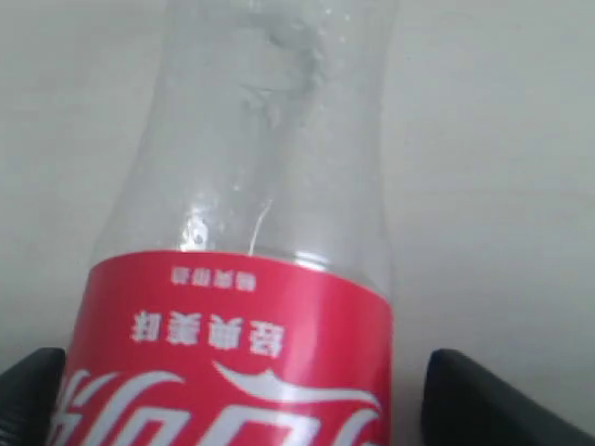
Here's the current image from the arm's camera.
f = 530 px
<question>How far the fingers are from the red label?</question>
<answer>About 42 mm</answer>
